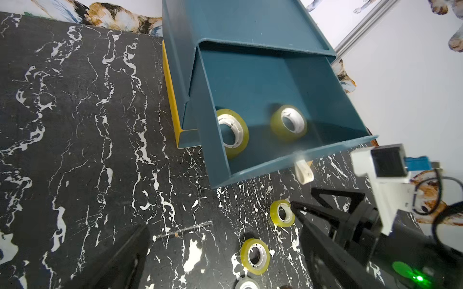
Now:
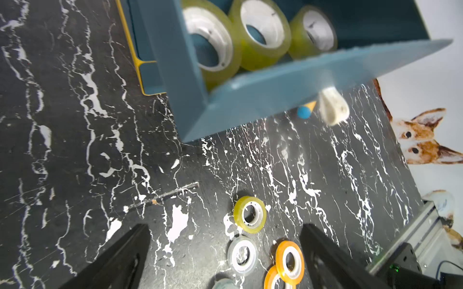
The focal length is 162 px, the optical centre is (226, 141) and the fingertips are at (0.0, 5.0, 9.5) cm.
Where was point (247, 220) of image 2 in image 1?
[252, 261]
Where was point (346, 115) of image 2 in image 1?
[311, 178]
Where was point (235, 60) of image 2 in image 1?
[244, 141]
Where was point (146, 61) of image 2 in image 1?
[186, 130]
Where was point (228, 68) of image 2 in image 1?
[240, 146]
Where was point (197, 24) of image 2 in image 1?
[225, 120]
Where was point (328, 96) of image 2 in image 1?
[299, 165]
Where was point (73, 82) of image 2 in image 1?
[132, 138]
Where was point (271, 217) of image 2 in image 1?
[275, 262]
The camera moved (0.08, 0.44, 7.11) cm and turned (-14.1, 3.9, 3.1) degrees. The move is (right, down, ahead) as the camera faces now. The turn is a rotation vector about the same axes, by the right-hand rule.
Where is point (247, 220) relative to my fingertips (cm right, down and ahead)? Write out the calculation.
In image 1: (252, 261)
Lens distortion: small, but non-square pixels can throw off triangulation
Estimated depth ≈ 25.6 cm
Right of the camera ≈ 3.3 cm
Down from the camera ≈ 11.8 cm
From the fingertips = (right, down, depth) - fingertips = (3.3, 11.8, 25.6) - (0.0, 5.0, 9.5) = (3.3, 6.8, 16.1) cm
If I closed now, would that point be between the fingertips? no
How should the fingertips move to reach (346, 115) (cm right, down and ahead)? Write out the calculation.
In image 1: (311, 178)
Lens distortion: small
Without the rotation = (311, 178) rotated by (14.1, -3.9, -3.1) degrees = (296, 133)
Disparity in x = 296 - 346 = -50 px
Pixels from centre = 296 - 226 = 70 px
Depth = (focal length · move right - pixels from centre · move ahead) / disparity = (162 · 0.08 - 70 · 7.11) / (-50) = (12.96 - 497.7) / (-50) = -484.74 / (-50) = 9.7 cm
Right of the camera ≈ 7.2 cm
Down from the camera ≈ -1.4 cm
From the fingertips = (right, down, depth) - fingertips = (7.2, -1.4, 9.7) - (0.0, 5.0, 9.5) = (7.2, -6.4, 0.2) cm
If I closed now, would that point be between the fingertips? no
